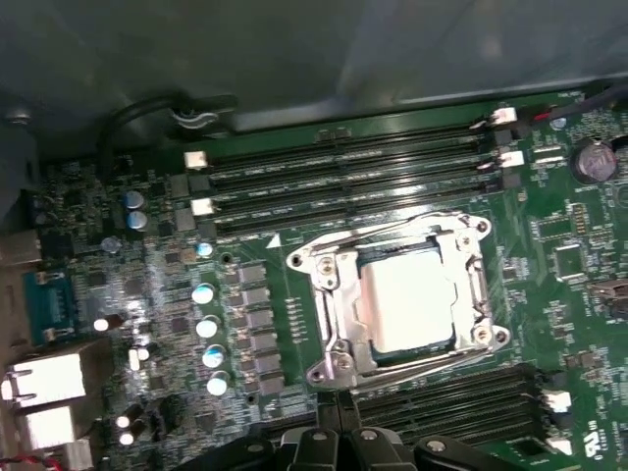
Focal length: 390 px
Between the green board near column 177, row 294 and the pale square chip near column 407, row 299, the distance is 10.6 centimeters.
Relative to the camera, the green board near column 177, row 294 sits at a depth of 17.7 centimeters.
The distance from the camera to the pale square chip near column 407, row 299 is 18.1 centimeters.
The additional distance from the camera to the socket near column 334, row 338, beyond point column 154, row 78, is 5.3 centimeters.
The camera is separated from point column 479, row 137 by 19.1 centimeters.
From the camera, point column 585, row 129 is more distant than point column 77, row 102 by 7.2 centimeters.
